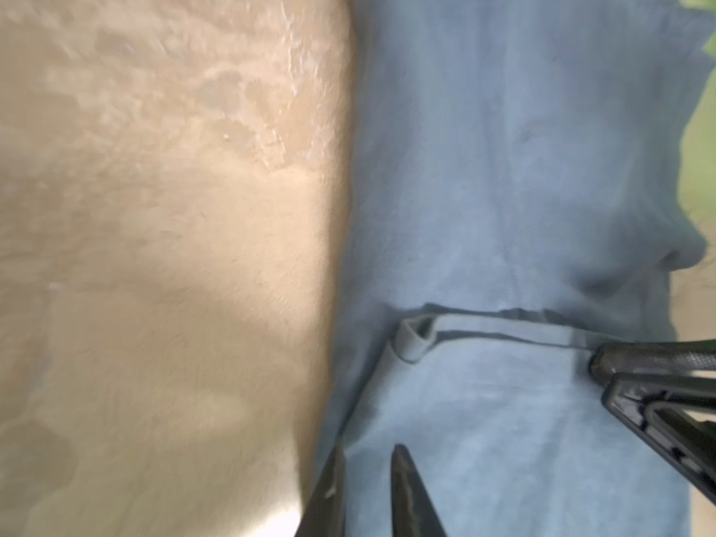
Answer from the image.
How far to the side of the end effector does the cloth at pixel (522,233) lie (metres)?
right 0.066 m
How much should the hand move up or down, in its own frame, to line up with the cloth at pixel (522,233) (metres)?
up 0.040 m
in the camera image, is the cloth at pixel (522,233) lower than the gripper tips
no
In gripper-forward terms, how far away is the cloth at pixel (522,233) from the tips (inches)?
2.6 in
